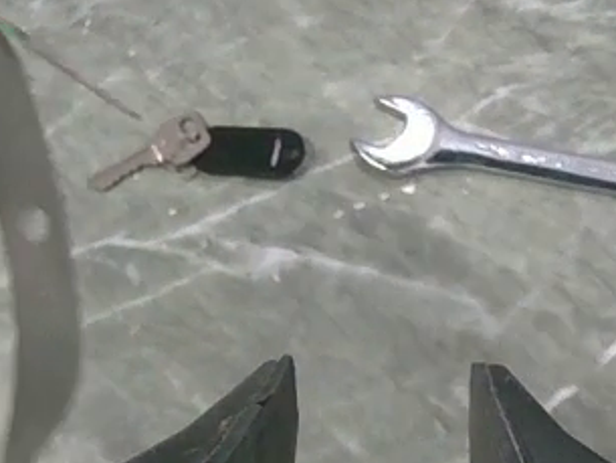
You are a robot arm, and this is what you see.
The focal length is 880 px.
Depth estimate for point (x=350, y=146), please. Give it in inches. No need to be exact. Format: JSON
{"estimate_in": 14}
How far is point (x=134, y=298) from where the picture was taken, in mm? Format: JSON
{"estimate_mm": 352}
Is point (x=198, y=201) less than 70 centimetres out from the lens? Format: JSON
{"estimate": true}
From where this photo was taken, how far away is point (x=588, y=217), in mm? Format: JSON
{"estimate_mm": 334}
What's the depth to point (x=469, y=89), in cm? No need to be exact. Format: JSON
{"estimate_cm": 36}
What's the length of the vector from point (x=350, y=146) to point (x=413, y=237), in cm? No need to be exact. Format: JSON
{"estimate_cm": 5}
